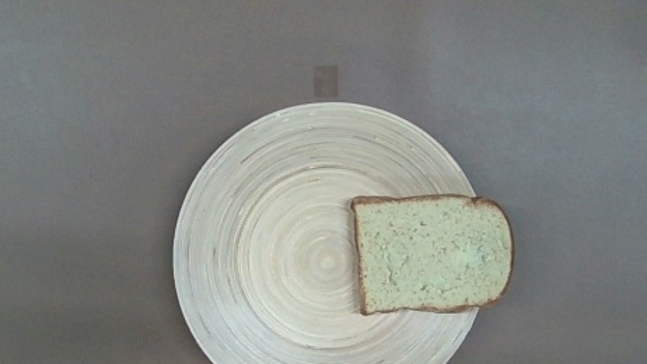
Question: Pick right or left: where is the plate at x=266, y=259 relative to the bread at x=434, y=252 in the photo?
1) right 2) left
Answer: 2

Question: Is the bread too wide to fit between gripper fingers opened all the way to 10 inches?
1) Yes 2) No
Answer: 2

